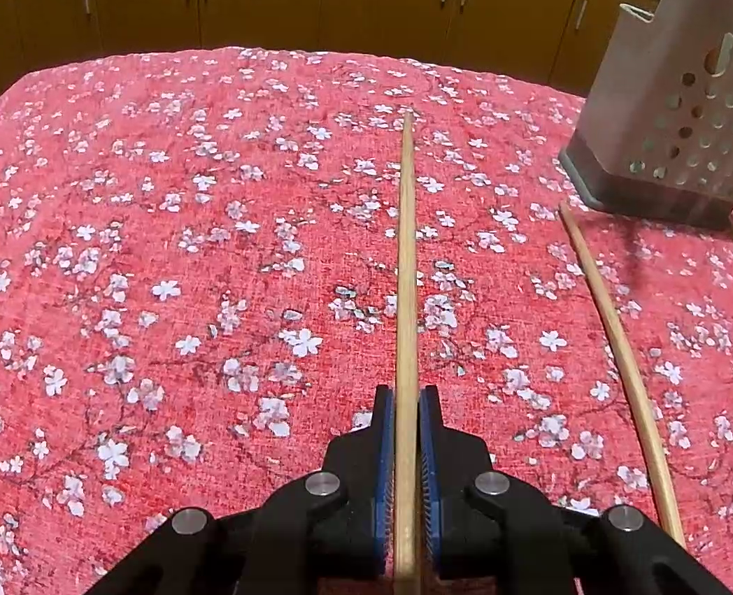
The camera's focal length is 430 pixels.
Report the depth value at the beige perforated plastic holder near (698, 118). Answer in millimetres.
Looking through the camera, the beige perforated plastic holder near (698, 118) is about 156 millimetres away.
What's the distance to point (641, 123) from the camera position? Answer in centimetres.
From the lens, point (641, 123) is about 16.5 centimetres away.
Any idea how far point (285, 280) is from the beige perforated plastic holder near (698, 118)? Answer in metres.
The Euclidean distance from point (285, 280) to the beige perforated plastic holder near (698, 118) measures 0.212 metres.
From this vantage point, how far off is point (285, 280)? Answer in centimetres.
Point (285, 280) is at a depth of 15.7 centimetres.
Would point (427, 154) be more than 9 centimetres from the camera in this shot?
Yes.
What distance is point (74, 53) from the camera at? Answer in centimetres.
Relative to the camera, point (74, 53) sits at a depth of 105.0 centimetres.
